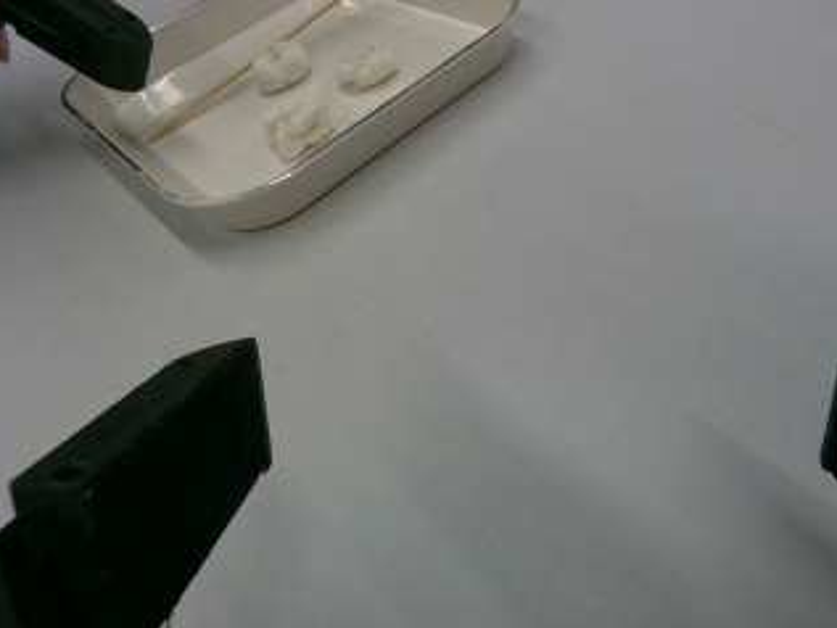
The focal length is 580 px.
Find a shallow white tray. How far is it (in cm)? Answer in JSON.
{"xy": [209, 172], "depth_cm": 20.7}
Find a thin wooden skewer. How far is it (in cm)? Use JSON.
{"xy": [186, 109], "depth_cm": 23.9}
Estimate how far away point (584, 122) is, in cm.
19.2
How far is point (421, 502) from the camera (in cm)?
12.1
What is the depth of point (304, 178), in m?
0.175
